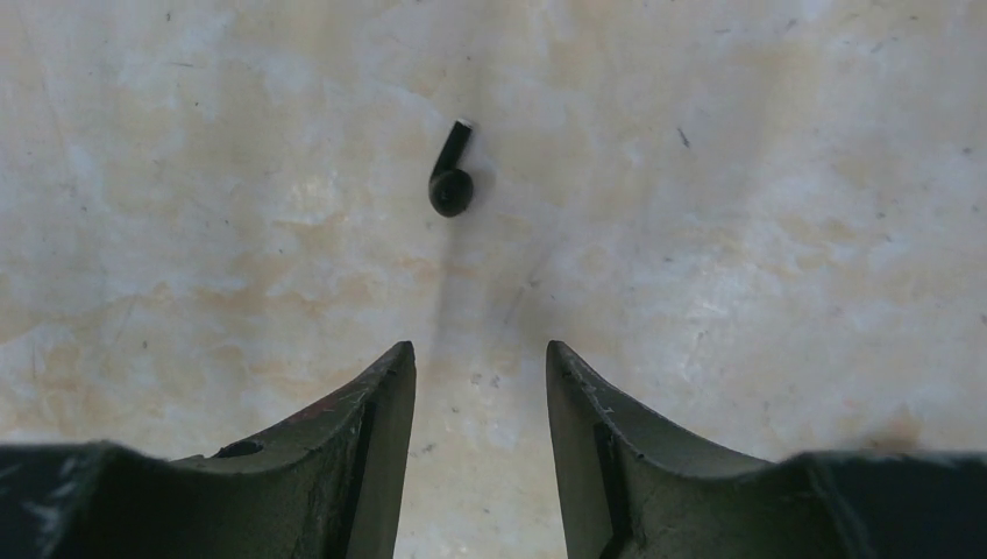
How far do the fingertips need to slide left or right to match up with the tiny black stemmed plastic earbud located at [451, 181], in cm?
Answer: left 1.0 cm
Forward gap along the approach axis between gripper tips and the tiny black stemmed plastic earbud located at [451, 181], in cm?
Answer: 5.4 cm
